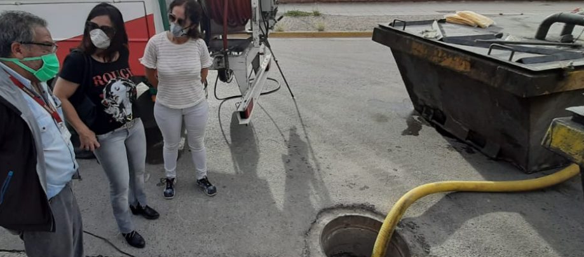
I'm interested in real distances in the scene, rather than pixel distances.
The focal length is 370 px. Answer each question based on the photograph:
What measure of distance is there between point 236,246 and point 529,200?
2667 millimetres

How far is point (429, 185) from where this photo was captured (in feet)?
10.8

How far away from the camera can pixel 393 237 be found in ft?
10.0

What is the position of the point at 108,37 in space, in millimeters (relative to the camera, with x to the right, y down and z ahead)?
(-1120, -550, 2143)

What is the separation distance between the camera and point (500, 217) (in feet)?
10.7

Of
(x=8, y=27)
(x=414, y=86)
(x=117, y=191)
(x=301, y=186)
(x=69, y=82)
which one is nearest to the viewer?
(x=8, y=27)

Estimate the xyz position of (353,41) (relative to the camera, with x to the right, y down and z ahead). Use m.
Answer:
(1.58, -2.32, 9.95)

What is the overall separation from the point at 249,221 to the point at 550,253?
2.29m

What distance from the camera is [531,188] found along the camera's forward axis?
3.54m

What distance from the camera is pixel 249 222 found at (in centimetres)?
306

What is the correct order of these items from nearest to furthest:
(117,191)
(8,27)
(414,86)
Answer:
(8,27)
(117,191)
(414,86)

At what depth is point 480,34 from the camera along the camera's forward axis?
3.99 m

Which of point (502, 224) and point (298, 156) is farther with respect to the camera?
point (298, 156)

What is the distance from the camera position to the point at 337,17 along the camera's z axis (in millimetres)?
12499

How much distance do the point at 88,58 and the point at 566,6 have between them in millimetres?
18923

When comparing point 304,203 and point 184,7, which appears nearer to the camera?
point 184,7

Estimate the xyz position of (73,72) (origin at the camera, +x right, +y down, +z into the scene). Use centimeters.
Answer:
(-132, -34, 211)

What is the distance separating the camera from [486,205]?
3401 millimetres

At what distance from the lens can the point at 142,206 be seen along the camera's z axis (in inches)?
118

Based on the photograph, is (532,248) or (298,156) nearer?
(532,248)

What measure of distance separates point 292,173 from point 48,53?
256cm

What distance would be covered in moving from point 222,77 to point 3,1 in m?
2.53

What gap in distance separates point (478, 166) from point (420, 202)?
109cm
